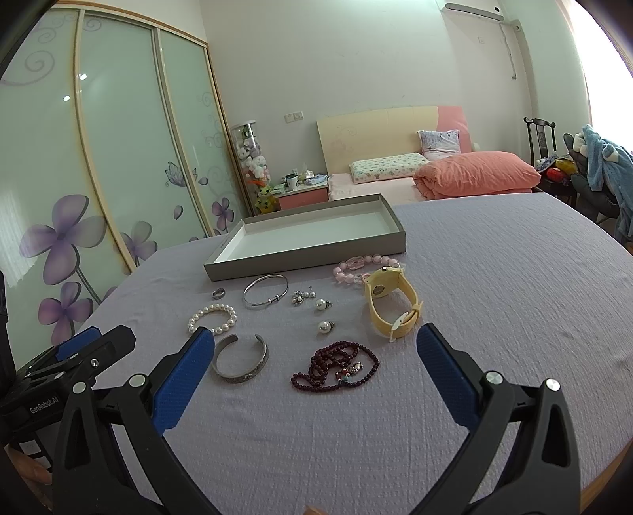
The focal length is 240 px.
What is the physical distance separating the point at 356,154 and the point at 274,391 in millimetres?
2215

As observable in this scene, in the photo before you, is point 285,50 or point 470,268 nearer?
point 470,268

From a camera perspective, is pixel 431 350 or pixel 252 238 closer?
pixel 431 350

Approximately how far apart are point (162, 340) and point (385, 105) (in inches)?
94.38

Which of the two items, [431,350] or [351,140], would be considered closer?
[431,350]

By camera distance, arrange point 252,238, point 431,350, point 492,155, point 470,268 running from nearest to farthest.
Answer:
point 431,350 → point 470,268 → point 252,238 → point 492,155

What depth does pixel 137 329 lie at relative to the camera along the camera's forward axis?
31.4 centimetres

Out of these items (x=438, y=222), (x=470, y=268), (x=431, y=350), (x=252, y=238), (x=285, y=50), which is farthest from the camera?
(x=285, y=50)

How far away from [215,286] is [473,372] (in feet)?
1.282

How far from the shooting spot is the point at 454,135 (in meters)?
1.818

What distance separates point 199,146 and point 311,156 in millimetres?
1051

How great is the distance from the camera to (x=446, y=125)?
184.8cm

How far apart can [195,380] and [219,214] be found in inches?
78.94

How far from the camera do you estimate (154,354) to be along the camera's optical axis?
0.258m

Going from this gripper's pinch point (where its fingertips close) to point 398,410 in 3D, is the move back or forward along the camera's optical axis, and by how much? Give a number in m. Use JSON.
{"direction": "forward", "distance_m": 0.025}

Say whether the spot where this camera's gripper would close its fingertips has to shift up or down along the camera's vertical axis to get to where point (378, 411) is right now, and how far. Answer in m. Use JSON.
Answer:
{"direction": "down", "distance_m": 0.084}

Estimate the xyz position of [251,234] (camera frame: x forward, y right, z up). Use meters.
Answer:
(0.540, -0.146, 0.051)

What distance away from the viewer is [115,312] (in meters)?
0.376

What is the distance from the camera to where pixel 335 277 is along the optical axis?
33.3 centimetres

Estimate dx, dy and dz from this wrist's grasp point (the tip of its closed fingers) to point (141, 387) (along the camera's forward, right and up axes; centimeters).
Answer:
(-7.2, -5.9, -0.7)

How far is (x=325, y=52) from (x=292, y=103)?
2.066 feet

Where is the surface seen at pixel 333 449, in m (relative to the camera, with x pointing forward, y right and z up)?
(0.138, 0.013, -0.141)

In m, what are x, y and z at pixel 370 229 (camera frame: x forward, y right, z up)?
(0.432, 0.099, 0.049)

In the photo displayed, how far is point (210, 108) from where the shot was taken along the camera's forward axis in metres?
1.824

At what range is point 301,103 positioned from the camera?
196.6 cm

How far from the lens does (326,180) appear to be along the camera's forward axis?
2.092 meters

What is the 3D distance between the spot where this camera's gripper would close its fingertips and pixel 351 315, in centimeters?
14.1
